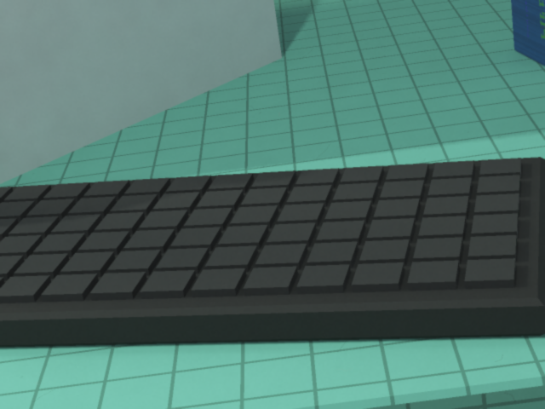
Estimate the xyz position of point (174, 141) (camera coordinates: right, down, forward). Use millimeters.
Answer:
(-52, -33, 629)

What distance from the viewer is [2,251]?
477 mm

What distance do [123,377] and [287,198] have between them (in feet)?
0.401

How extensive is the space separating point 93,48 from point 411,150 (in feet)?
0.608

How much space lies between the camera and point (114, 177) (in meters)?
0.591

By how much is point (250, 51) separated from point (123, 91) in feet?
0.344

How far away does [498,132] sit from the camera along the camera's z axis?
0.573m

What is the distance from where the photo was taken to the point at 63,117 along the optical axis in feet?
2.067

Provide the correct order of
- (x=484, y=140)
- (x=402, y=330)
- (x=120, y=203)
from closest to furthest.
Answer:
1. (x=402, y=330)
2. (x=120, y=203)
3. (x=484, y=140)

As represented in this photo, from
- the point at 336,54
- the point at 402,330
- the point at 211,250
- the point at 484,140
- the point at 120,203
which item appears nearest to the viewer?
the point at 402,330

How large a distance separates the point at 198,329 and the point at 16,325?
0.068 meters

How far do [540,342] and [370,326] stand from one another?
5.6 centimetres

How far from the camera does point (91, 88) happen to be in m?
0.641

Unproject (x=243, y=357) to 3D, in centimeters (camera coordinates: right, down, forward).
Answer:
(-1.0, 5.2, 40.5)

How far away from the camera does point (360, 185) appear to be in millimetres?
489

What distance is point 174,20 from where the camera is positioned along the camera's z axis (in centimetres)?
68.0

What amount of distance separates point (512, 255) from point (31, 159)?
11.65 inches

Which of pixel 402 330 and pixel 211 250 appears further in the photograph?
pixel 211 250

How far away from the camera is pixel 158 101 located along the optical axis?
68.0 centimetres

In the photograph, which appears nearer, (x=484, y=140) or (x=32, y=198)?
(x=32, y=198)

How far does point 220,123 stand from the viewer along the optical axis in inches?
25.50

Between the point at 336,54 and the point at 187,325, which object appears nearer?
the point at 187,325

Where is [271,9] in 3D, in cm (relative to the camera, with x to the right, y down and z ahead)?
(-0.1, -12.0, 73.9)
